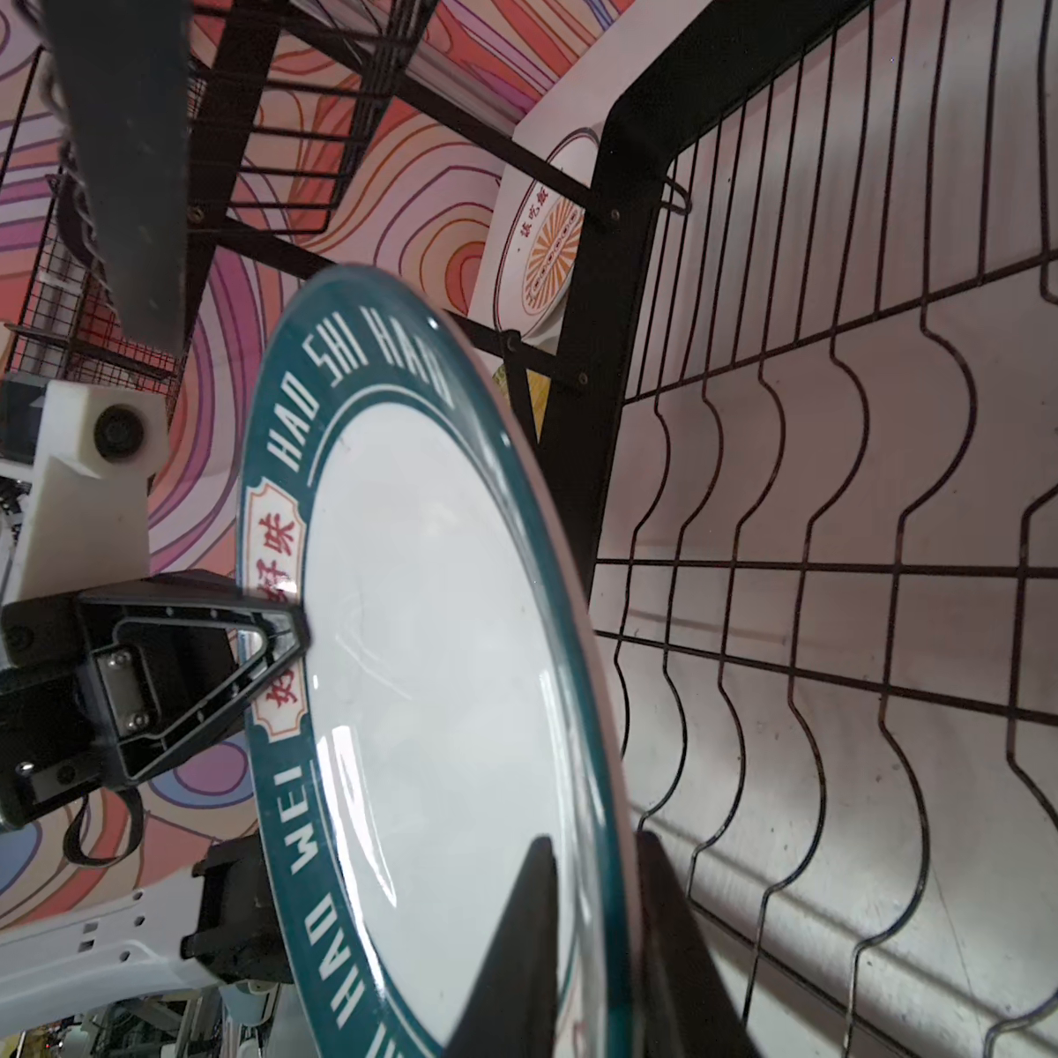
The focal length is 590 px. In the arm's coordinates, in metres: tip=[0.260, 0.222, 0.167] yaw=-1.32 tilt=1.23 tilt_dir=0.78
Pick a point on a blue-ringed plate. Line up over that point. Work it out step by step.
Blue-ringed plate: pixel (432, 743)
Going straight down, the gripper lands at: (989, 860)
Error right in the picture ~ -0.071 m
Error up in the picture ~ 0.028 m
Picture right, in the arm's axes = (cos(yaw), sin(yaw)) = (cos(-1.32), sin(-1.32)) = (0.248, -0.969)
Picture up, in the arm's axes = (-sin(yaw), cos(yaw)) = (0.969, 0.248)
Move = error right * picture right + error up * picture up = -0.071 * (0.248, -0.969) + 0.028 * (0.969, 0.248) = (0.010, 0.076) m
Target = tip + move = (0.260, 0.222) + (0.010, 0.076) = (0.270, 0.298) m
Length of the move = sqrt(0.010**2 + 0.076**2) = 0.077 m
Lined up already (within 0.02 m)? 0.077 >= 0.02, so no
